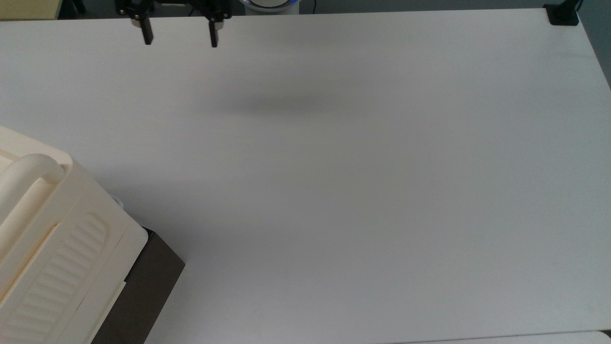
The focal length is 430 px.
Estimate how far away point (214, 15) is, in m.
0.57
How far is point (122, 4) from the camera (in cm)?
55.5
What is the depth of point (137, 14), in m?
0.56
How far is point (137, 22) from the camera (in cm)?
57.9
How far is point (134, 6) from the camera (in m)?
0.57
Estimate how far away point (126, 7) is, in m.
0.56
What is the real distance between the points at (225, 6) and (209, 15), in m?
0.03
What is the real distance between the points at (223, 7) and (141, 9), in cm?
10.8
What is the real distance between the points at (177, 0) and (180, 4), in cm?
0.6
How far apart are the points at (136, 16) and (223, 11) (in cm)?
11.6
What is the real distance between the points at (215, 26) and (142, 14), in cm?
9.4
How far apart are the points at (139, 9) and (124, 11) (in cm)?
2.0
